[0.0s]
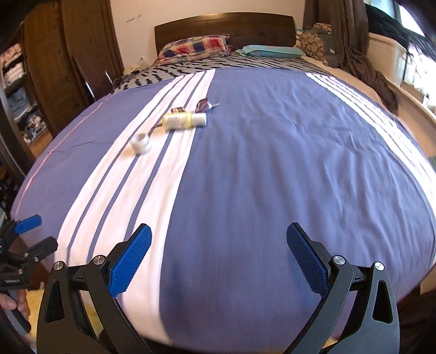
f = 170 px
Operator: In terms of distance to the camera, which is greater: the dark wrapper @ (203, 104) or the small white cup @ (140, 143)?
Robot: The dark wrapper.
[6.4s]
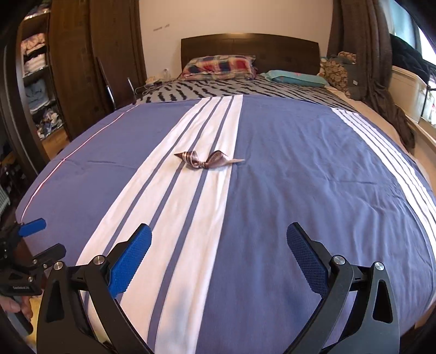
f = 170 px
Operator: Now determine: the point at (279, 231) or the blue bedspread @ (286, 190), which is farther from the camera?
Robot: The blue bedspread @ (286, 190).
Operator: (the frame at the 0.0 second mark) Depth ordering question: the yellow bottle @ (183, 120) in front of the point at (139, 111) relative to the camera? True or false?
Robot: True.
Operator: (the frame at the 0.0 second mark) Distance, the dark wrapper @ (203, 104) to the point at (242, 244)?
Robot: 0.287 m.
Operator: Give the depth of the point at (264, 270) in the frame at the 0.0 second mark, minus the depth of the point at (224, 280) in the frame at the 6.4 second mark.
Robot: -0.030 m.
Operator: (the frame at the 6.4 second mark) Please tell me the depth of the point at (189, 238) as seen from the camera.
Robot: 0.202 m.
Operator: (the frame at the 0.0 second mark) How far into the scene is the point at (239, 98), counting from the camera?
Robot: 0.387 m.
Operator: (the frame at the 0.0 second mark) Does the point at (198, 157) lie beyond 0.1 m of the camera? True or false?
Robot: True.
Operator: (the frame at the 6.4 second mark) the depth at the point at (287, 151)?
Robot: 0.340 m.
